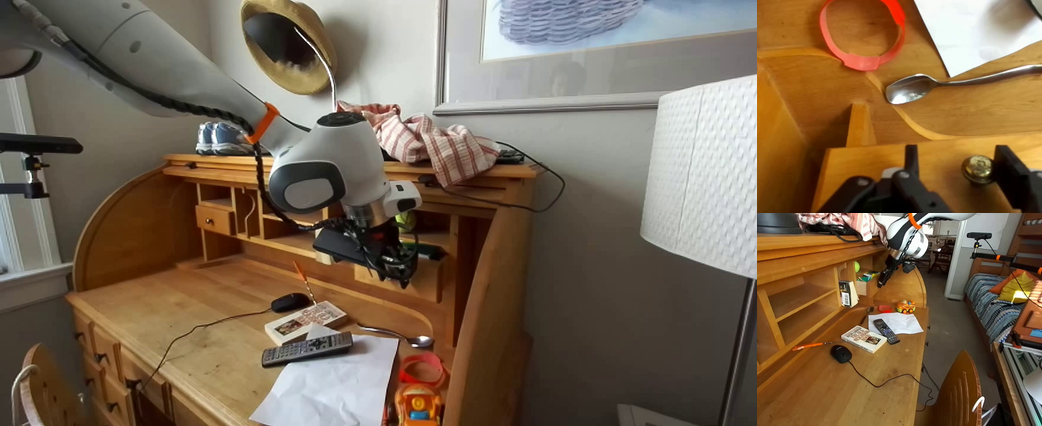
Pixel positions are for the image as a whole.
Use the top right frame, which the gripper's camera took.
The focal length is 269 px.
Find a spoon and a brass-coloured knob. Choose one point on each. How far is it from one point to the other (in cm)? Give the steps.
Spoon: pixel (910, 89), depth: about 34.5 cm
Brass-coloured knob: pixel (977, 168), depth: about 16.2 cm
Difference across the image: about 8.5 cm
Depth difference = 34.5 - 16.2 = 18.3 cm
Distance = sqrt(difference across the image^2 + depth difference^2) = sqrt(8.5^2 + 18.3^2) = 20.2 cm
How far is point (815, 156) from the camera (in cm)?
43.1
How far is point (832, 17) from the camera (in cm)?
28.1
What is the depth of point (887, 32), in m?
0.296
